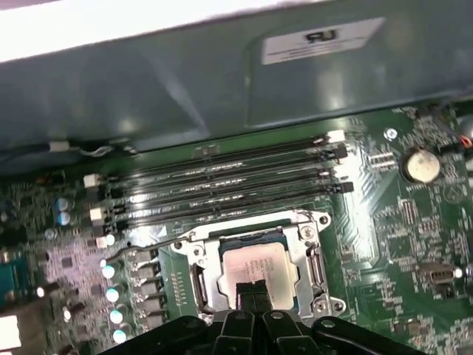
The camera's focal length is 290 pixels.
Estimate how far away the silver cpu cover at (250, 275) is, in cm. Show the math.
Actual size ~ 8.2 cm
Opposite edges: (193, 285), (323, 263)
Apparent size = sqrt((323 - 193)**2 + (285 - 263)**2) = 132 px
Depth = focal length * actual size / apparent size = 290 * 8.2 / 132 = 18.0 cm
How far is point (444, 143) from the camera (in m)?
0.19
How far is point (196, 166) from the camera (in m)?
0.19
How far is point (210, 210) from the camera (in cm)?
18.7
